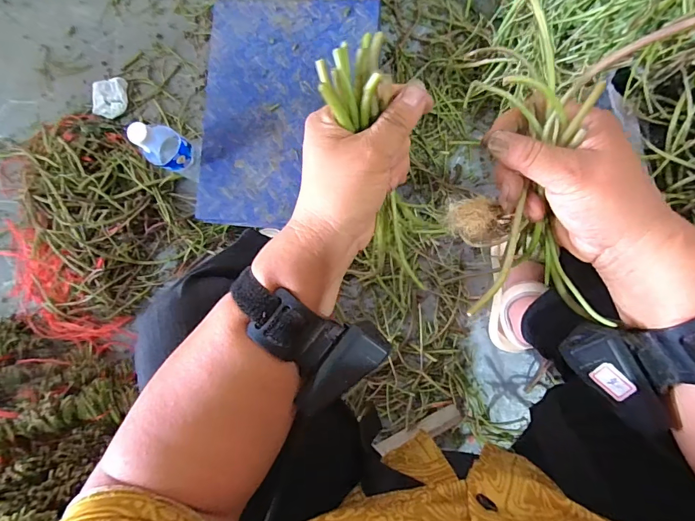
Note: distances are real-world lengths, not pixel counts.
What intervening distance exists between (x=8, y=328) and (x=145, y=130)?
1.771 ft

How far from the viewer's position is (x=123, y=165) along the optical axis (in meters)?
0.796

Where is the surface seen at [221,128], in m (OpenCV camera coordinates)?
(-0.219, -0.230, 0.689)

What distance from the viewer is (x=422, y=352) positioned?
729 mm

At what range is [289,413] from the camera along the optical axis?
266 mm

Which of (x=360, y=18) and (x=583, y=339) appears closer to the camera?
(x=583, y=339)

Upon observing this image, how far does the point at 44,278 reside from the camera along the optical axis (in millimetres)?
800

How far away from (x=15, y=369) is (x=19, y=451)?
0.509ft

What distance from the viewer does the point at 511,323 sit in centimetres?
65.6

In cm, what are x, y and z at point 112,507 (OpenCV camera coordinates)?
(-12.9, 13.6, 21.7)

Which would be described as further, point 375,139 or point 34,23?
point 34,23

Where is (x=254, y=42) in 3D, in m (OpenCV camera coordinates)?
(-0.164, -0.386, 0.700)

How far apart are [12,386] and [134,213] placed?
1.222 feet

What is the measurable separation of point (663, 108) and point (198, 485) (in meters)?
0.599

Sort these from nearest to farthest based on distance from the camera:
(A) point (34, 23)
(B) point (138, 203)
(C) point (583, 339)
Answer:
(C) point (583, 339), (B) point (138, 203), (A) point (34, 23)

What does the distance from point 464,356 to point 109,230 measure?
723 millimetres

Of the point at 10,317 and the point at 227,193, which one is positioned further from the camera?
the point at 10,317

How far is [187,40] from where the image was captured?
83.6cm

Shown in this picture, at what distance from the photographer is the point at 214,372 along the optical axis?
0.779ft

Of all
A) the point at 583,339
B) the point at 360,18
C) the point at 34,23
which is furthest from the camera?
the point at 34,23

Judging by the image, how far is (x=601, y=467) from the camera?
1.041 feet

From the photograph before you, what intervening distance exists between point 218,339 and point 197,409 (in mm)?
42

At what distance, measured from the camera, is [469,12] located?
759 millimetres
